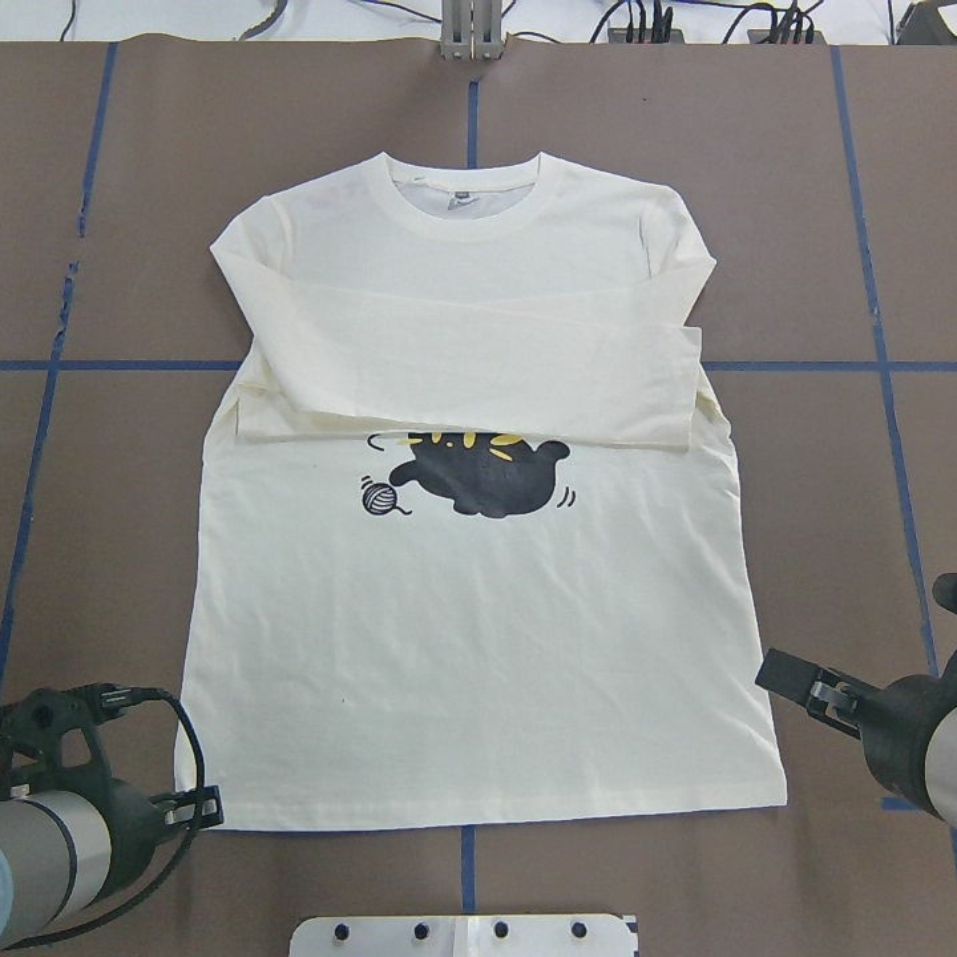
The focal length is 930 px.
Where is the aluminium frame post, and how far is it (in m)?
(472, 29), 0.991 m
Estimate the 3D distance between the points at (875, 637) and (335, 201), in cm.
67.1
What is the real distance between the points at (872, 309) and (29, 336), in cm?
82.9
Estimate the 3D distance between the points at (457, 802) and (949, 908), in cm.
39.7
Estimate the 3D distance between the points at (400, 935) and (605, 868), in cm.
16.7
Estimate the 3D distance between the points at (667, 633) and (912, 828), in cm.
24.8
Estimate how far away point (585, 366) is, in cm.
89.4
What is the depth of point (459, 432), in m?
0.87
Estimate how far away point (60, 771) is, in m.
0.57
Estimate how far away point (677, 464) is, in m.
0.86
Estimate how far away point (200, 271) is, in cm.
93.4
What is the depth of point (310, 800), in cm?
75.1
